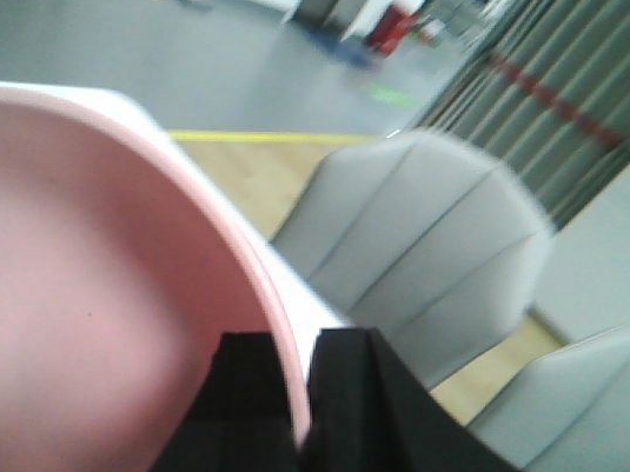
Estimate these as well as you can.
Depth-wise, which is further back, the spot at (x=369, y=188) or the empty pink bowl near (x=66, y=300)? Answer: The spot at (x=369, y=188) is farther.
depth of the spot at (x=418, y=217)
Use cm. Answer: Somewhere near 119.9 cm.
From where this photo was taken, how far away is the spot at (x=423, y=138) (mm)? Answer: Roughly 1190 mm.
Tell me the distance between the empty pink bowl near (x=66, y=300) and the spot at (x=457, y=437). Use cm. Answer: Best guess: 11.6 cm.
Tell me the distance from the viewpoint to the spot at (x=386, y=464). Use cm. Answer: Roughly 9.0 cm from the viewpoint.
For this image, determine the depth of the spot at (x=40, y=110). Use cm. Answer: Depth: 11.5 cm.
